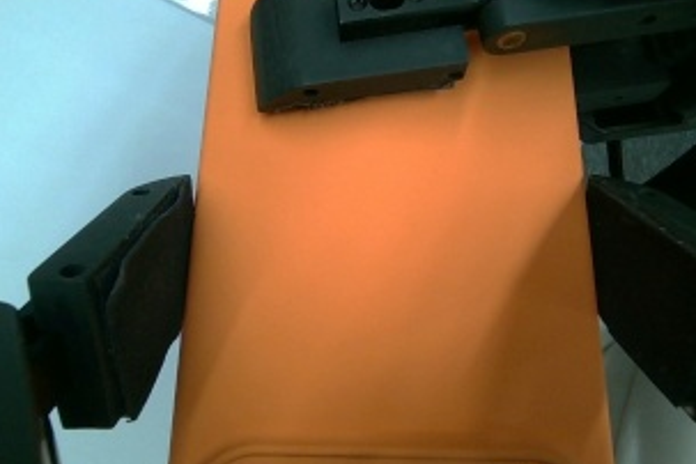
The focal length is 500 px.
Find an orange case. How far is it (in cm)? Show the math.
Location: (391, 359)
Edge pixels: (198, 204), (584, 204)
Size in pixels = 584 - 198 = 386 px
Actual size ≈ 6.7 cm
Distance from the camera = focal length * actual size / size in pixels = 500 * 6.7 / 386 = 8.7 cm
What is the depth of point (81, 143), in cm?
22.6
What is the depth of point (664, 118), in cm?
12.2
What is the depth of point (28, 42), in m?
0.23
